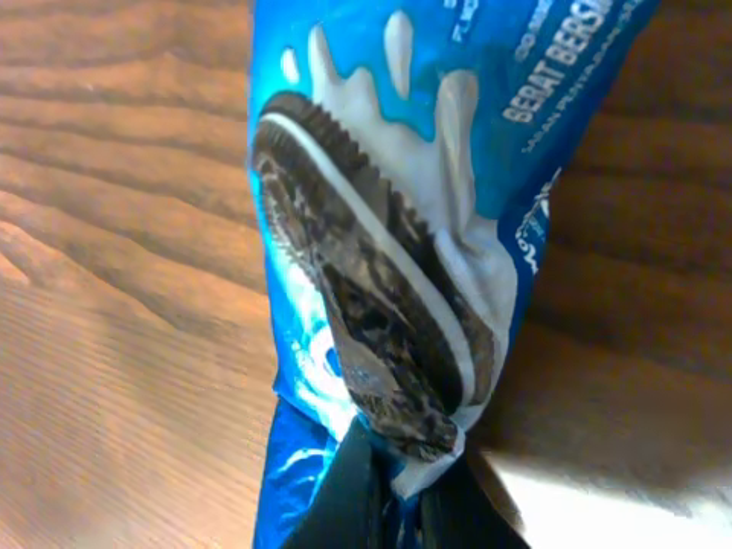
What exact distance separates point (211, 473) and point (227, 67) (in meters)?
0.109

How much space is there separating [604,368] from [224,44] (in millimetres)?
93

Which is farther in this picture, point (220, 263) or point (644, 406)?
point (220, 263)

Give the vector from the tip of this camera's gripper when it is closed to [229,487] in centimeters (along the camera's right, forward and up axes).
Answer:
(-4.2, 4.6, -2.5)

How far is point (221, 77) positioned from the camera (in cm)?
10.3

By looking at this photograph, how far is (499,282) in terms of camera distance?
2.41 inches

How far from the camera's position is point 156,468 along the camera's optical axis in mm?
160

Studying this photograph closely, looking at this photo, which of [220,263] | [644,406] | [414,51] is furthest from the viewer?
[220,263]

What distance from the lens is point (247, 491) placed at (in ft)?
0.449

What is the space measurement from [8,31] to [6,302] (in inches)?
3.79

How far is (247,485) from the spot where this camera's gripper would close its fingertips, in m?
0.060

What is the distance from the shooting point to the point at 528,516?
9.1cm

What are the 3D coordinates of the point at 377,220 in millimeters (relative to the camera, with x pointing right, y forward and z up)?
(1, 58, 6)

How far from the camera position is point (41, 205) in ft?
0.508

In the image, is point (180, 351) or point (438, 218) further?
point (180, 351)

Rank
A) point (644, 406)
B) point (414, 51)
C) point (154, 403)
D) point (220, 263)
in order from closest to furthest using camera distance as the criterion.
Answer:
point (414, 51) → point (644, 406) → point (220, 263) → point (154, 403)

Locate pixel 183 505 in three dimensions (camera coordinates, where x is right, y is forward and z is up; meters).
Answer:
(-0.057, 0.157, -0.072)

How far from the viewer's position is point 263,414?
12.5cm

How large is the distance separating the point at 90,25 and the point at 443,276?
4.52 inches

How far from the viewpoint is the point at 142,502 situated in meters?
0.171

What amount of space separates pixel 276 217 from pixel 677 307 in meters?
0.058

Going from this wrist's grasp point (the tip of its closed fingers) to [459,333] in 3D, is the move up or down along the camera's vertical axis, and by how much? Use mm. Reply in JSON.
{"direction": "up", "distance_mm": 27}

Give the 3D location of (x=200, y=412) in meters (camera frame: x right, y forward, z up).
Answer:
(-0.045, 0.139, -0.038)

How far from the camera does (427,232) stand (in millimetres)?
58

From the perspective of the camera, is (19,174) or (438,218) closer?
(438,218)

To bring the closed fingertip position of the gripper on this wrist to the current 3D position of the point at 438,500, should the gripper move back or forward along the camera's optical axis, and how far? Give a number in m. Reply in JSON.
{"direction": "back", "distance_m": 0.032}

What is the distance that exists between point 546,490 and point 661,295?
4.2 cm
